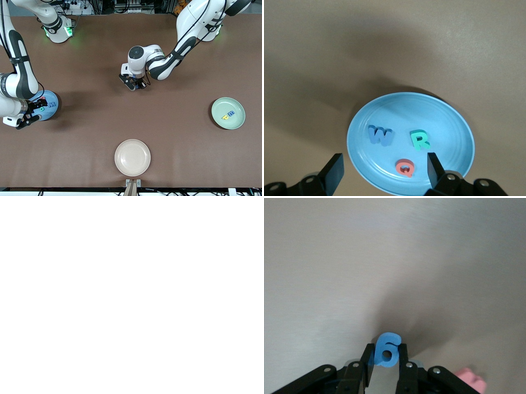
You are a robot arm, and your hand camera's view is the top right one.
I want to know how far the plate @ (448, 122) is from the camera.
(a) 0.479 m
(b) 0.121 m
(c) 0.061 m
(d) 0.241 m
d

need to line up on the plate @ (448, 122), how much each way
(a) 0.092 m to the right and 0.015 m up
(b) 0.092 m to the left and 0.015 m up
a

